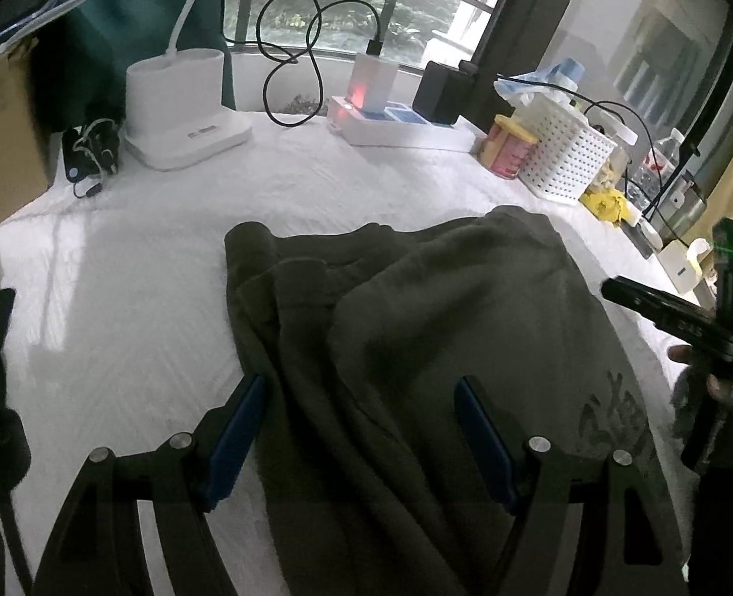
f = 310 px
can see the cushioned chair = no
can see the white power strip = yes
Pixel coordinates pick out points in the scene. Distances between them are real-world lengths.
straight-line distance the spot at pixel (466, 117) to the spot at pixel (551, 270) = 31 centimetres
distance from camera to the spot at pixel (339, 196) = 21 centimetres
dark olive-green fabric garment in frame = yes
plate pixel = not in frame
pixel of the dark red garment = not in the image
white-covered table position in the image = (152, 279)
